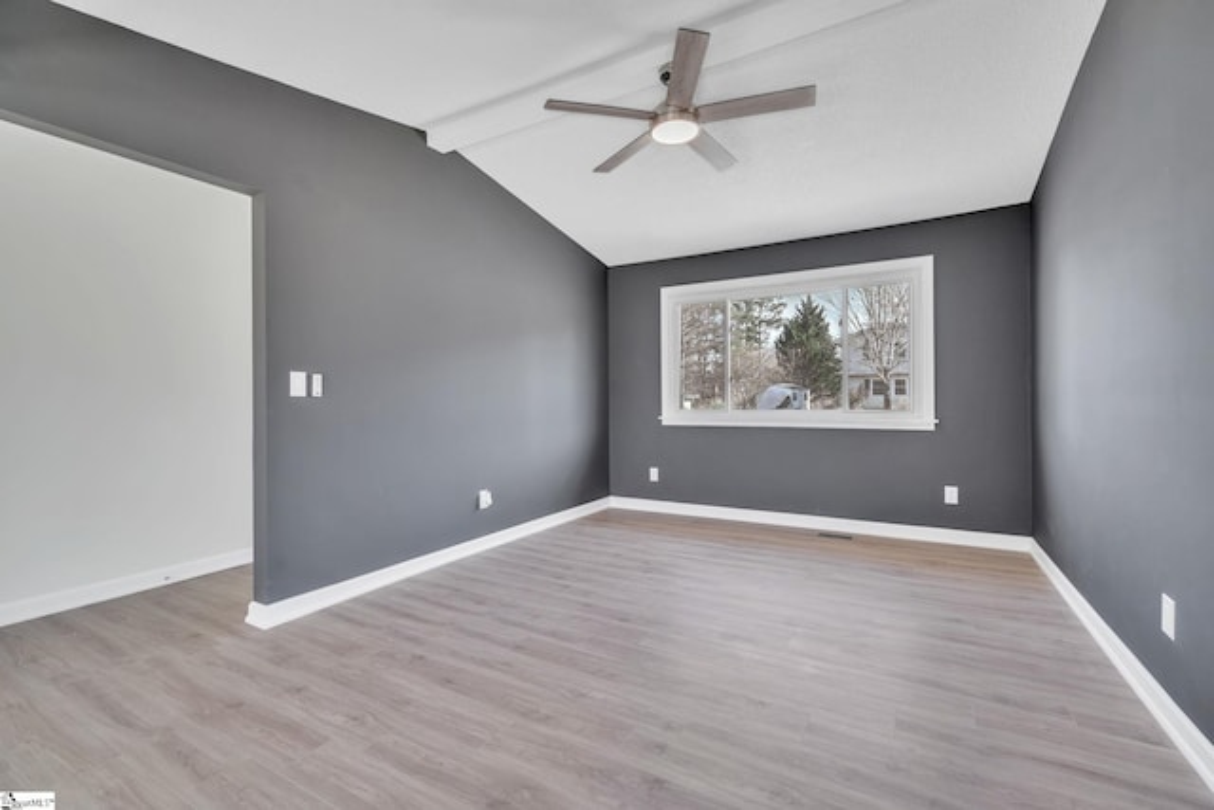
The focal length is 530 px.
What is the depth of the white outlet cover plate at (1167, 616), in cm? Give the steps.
Edges: (1167, 594), (1167, 638)
Real size ~ 14.0 cm
Apparent size = 638 - 594 = 44 px
Distance = focal length * real size / apparent size = 530 * 14.0 / 44 = 168.6 cm
